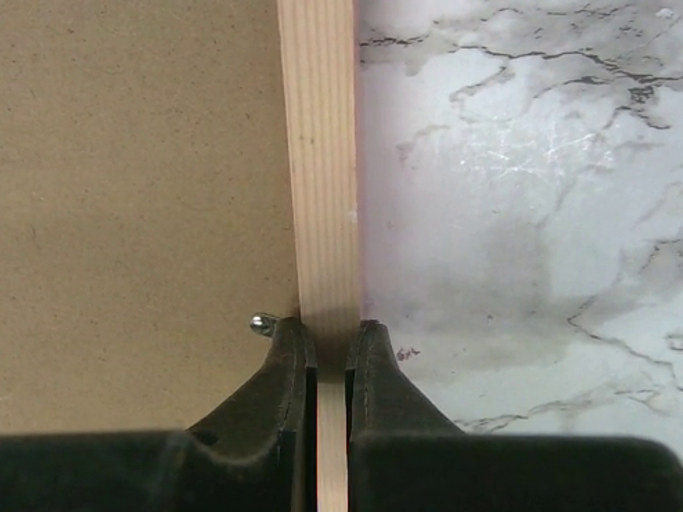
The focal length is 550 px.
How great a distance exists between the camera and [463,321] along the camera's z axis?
0.536 ft

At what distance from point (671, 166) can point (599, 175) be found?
0.060 ft

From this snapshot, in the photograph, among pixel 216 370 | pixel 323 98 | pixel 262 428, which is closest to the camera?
pixel 262 428

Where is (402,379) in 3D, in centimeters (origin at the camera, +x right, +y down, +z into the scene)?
(1.2, 2.3, 10.2)

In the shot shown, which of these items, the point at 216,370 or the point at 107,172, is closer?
the point at 107,172

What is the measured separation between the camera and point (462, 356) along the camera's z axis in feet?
0.554

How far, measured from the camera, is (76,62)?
0.128 meters

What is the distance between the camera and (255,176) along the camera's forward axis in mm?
135

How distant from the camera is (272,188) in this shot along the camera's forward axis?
0.446ft

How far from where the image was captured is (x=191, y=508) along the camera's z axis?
3.4 cm

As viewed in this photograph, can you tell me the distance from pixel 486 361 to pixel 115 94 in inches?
5.04

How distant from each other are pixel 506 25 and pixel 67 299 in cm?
13.6

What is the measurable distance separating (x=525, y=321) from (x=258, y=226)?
8.4 centimetres

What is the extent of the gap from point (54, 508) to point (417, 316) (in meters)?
0.138

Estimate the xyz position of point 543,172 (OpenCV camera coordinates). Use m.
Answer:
(0.053, -0.022, 0.141)

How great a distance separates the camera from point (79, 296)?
155mm

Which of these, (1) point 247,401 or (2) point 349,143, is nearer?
(1) point 247,401

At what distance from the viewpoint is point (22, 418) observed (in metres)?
0.177

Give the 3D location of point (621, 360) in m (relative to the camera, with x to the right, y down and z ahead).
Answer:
(0.088, 0.033, 0.165)

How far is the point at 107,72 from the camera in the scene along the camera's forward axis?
5.04 inches

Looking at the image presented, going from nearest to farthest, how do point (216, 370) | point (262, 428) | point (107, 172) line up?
point (262, 428) → point (107, 172) → point (216, 370)

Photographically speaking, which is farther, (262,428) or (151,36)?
(151,36)

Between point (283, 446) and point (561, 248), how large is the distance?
4.29 inches
